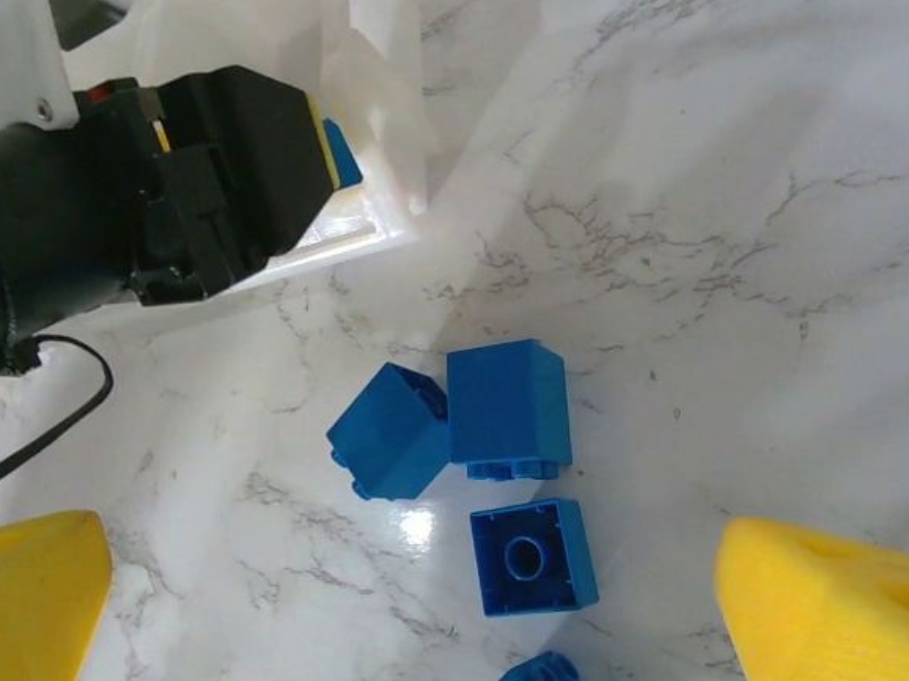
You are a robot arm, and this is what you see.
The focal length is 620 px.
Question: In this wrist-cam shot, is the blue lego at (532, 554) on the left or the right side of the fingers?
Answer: Right

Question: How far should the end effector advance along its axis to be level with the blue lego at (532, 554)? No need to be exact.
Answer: 8cm

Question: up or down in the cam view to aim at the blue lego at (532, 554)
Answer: Down

